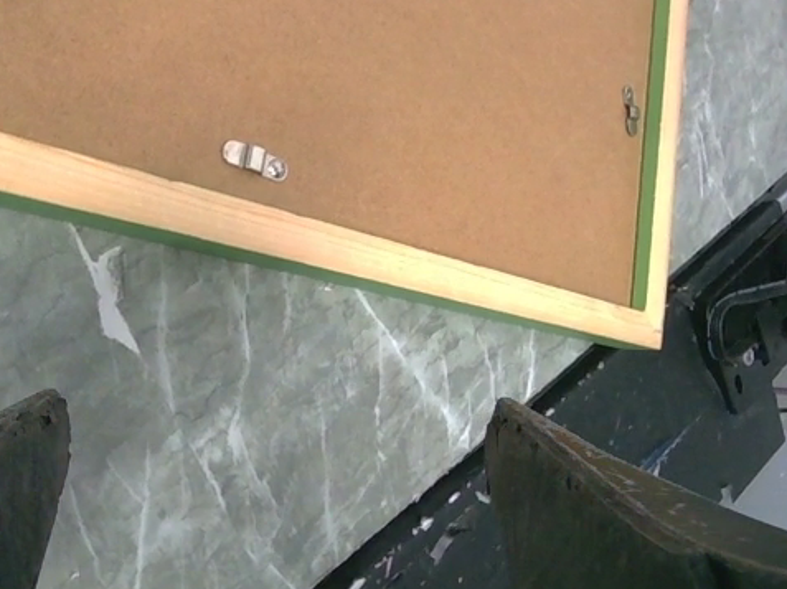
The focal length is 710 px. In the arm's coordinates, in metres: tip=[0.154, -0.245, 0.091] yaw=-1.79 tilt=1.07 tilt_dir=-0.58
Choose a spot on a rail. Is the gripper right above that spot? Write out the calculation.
Rail: pixel (154, 210)
Spot straight below the gripper: (141, 397)
Error right in the picture ~ -0.006 m
Error up in the picture ~ 0.053 m
Picture right, in the arm's axes = (cos(yaw), sin(yaw)) = (cos(-1.79), sin(-1.79)) = (-0.217, -0.976)
Picture up, in the arm's axes = (-sin(yaw), cos(yaw)) = (0.976, -0.217)
Move = error right * picture right + error up * picture up = -0.006 * (-0.217, -0.976) + 0.053 * (0.976, -0.217) = (0.053, -0.006) m
Target = tip + move = (0.154, -0.245) + (0.053, -0.006) = (0.207, -0.251) m
Distance to move = sqrt(0.053**2 + (-0.006)**2) = 0.053 m
Lined up (within 0.02 m)? 0.053 >= 0.02, so no
